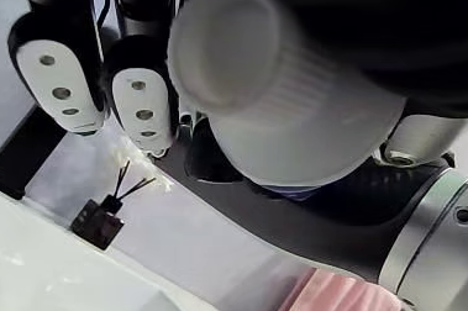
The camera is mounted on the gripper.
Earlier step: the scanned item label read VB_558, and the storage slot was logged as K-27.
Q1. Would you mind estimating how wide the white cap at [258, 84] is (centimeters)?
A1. 5 centimetres

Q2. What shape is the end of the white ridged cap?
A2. Round

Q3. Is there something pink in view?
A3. Yes, something pink is partly visible at the bottom edge.

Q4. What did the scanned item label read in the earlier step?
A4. The scanned item label read VB_558.

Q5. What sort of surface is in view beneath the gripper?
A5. There is a pale, whitish surface beneath the gripper.

